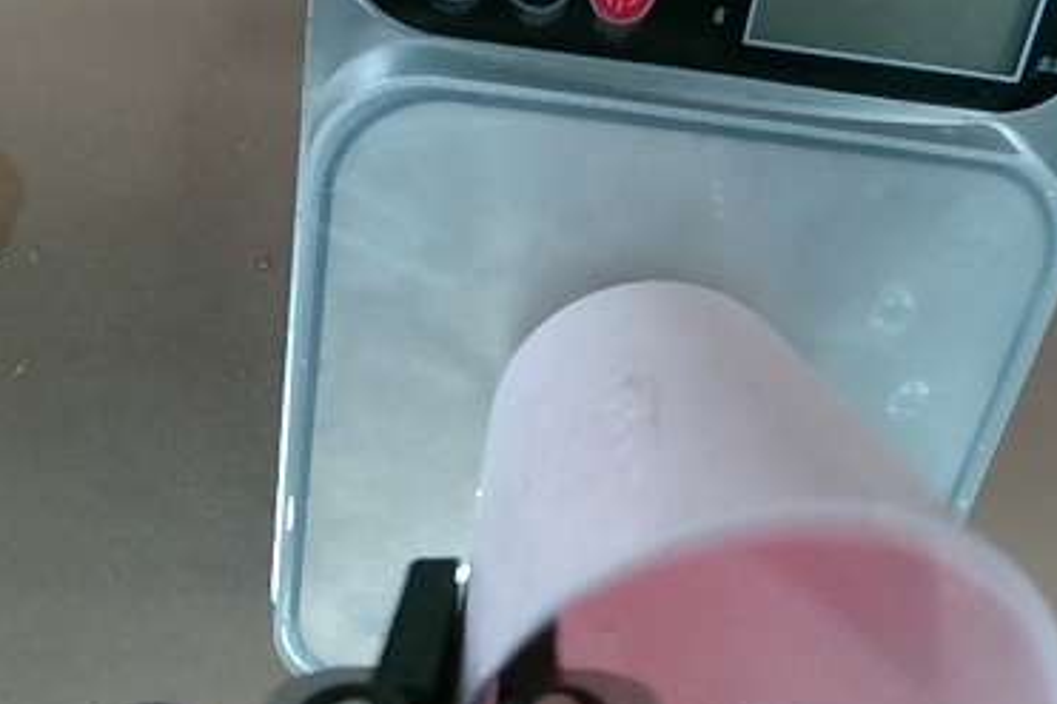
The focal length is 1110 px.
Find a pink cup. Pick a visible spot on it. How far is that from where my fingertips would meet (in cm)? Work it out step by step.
Where the fingertips would meet: at (480, 629), depth ≈ 16.4 cm
Pink cup: at (759, 525), depth ≈ 14.1 cm
Forward = object depth − fingertip depth = 14.1 − 16.4 = -2.3 cm
Right of the fingertips ≈ 3.7 cm
Down from the fingertips ≈ -2.2 cm
Straight-line distance = √(forward² + right² + down²) = √((-2.3)² + 3.7² + (-2.2)²) = 4.9 cm
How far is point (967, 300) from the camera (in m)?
0.213
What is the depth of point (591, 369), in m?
0.181
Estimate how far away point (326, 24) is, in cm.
19.2
